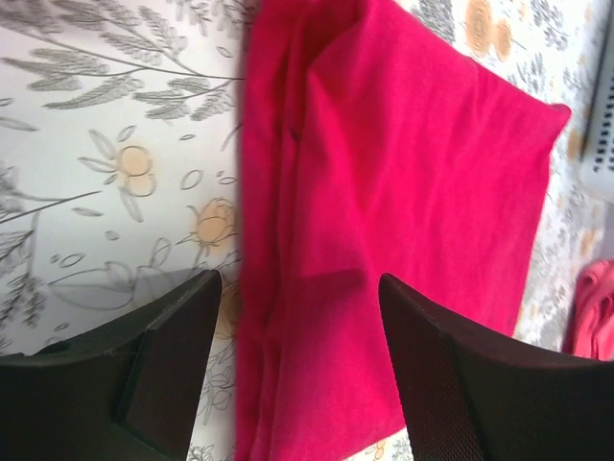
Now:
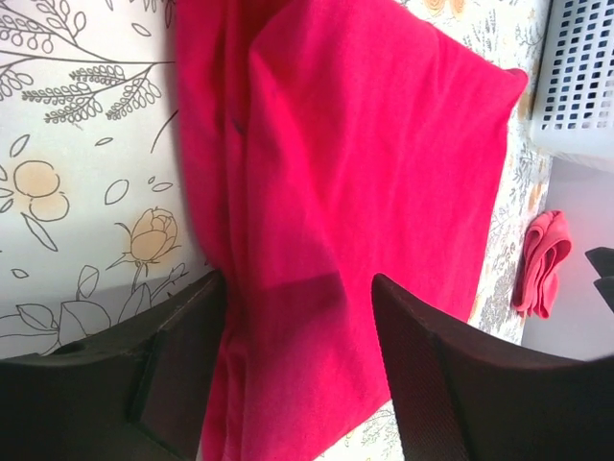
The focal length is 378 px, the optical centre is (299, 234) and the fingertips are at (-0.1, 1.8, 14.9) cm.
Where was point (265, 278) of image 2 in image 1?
[307, 265]
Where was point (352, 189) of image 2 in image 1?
[391, 201]
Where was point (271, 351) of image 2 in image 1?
[304, 339]
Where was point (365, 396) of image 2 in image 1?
[394, 403]
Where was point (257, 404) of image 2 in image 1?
[288, 390]
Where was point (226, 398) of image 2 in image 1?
[261, 380]
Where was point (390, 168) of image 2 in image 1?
[428, 186]
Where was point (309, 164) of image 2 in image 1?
[352, 173]
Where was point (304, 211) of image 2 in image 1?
[345, 215]
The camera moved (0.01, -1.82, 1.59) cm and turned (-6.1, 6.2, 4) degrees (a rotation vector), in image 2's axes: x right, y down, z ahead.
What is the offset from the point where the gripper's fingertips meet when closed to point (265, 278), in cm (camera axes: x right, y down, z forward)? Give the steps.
Same point in image 1: (307, 265)
Lens distortion: small
Without the rotation = (307, 265) rotated by (6.1, -6.2, -4) degrees = (267, 226)
Parallax in y = 226 - 278 = -52 px
Pixels from centre = 226 - 234 = -8 px
Depth = (focal length · move down - pixels from centre · move ahead) / parallax = (378 · (-1.82) - (-8) · 1.59) / (-52) = (-687.96 - (-12.72)) / (-52) = -675.24 / (-52) = 13.0 cm
Right of the camera = (x - centre x) · depth / focal length = (265 - 299) · 13.0 / 378 = -1.2 cm
Down from the camera = (y - centre y) · depth / focal length = (278 - 234) · 13.0 / 378 = 1.5 cm
From the fingertips = (right, down, depth) - fingertips = (-1.2, 1.5, 13.0) - (-0.1, 1.8, 14.9) = (-1.1, -0.3, -1.9) cm
Would closing now pinch that exact spot? maybe
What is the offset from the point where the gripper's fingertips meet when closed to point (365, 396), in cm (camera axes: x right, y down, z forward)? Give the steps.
Same point in image 1: (394, 403)
Lens distortion: small
Without the rotation = (394, 403) rotated by (6.1, -6.2, -4) degrees = (358, 349)
Parallax in y = 349 - 396 = -47 px
Pixels from centre = 349 - 234 = 115 px
Depth = (focal length · move down - pixels from centre · move ahead) / parallax = (378 · (-1.82) - 115 · 1.59) / (-47) = (-687.96 - 182.85) / (-47) = -870.81 / (-47) = 18.5 cm
Right of the camera = (x - centre x) · depth / focal length = (365 - 299) · 18.5 / 378 = 3.2 cm
Down from the camera = (y - centre y) · depth / focal length = (396 - 234) · 18.5 / 378 = 7.9 cm
From the fingertips = (right, down, depth) - fingertips = (3.2, 7.9, 18.5) - (-0.1, 1.8, 14.9) = (3.3, 6.1, 3.6) cm
Would closing now pinch that exact spot? no
